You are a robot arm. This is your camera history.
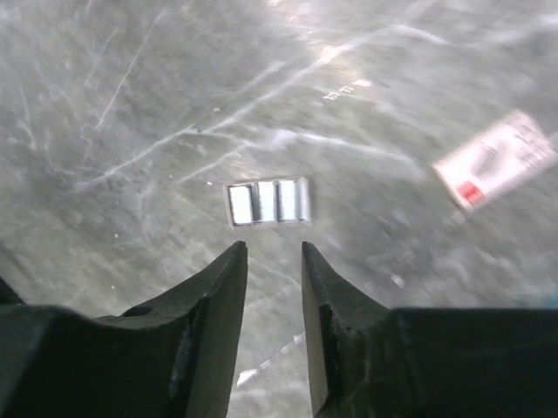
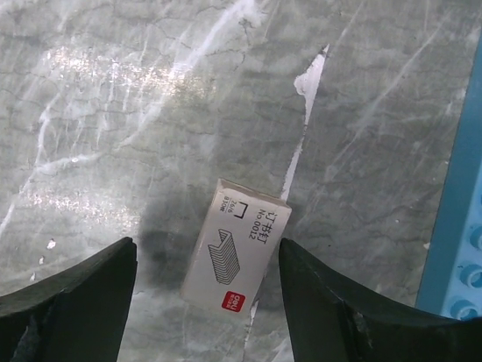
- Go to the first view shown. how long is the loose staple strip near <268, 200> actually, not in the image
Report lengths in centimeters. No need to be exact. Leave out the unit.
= 6
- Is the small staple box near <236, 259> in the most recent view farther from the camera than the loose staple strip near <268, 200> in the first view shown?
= no
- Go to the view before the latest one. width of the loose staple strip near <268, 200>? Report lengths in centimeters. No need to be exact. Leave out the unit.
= 3
